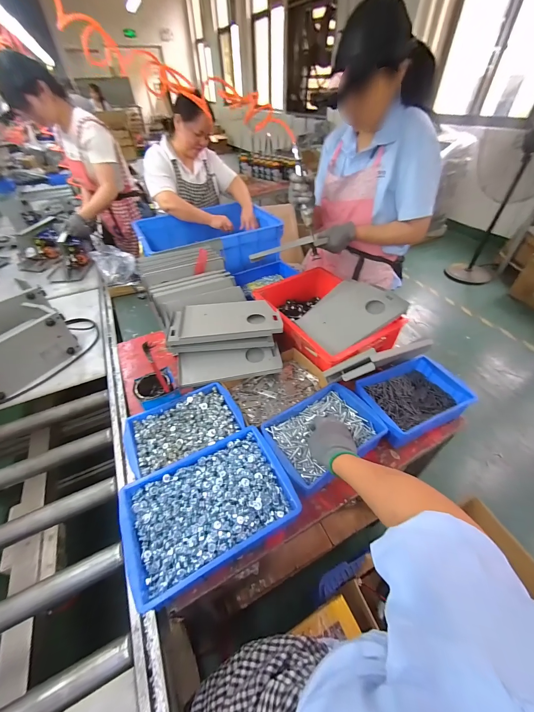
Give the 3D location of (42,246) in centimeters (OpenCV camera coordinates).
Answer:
(-115.0, -56.1, 140.8)

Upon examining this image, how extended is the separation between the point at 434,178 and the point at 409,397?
0.62 m

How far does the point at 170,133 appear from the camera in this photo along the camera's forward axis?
1288 millimetres

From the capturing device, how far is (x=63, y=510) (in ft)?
2.07

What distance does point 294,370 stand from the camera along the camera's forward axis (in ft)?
2.68

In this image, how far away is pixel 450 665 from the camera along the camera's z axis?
13.7 centimetres

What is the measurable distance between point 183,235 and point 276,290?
735 millimetres

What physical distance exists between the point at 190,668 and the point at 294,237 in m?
2.09

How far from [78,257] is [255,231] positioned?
0.87 metres

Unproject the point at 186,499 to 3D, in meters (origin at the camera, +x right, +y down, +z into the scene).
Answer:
(-0.156, 0.280, 0.536)

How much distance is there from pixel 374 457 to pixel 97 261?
1.24 m

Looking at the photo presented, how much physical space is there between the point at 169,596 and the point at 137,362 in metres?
0.64

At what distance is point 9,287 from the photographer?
4.174 ft

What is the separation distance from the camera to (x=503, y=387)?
1.71m

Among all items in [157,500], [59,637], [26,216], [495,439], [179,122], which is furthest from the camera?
[26,216]

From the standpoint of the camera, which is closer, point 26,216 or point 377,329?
point 377,329

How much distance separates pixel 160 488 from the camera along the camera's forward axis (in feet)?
1.79

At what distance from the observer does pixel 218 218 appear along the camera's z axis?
1.36m

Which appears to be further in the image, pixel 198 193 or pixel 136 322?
pixel 198 193

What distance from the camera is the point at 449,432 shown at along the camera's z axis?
71.3cm

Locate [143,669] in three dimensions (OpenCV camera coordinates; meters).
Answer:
(-0.193, 0.489, 0.429)

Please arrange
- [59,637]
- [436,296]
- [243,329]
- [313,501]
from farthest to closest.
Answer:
1. [436,296]
2. [59,637]
3. [243,329]
4. [313,501]
